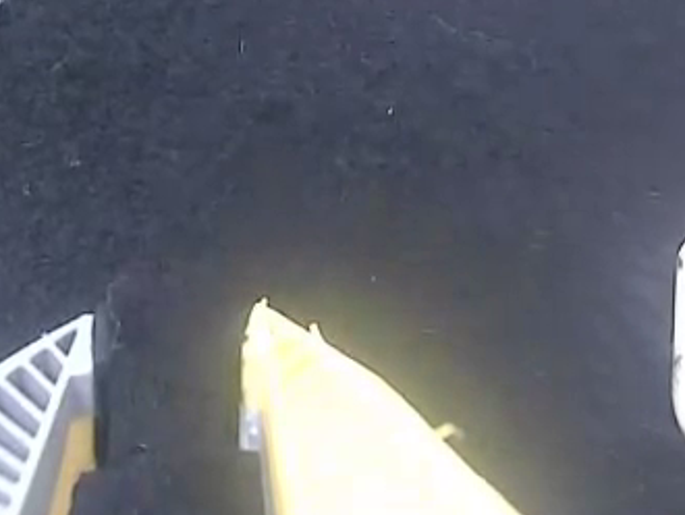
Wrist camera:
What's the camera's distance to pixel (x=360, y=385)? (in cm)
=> 12.2cm
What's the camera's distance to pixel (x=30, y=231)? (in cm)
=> 19.7cm
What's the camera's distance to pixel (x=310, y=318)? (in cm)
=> 21.1cm
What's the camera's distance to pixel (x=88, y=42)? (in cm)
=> 22.6cm
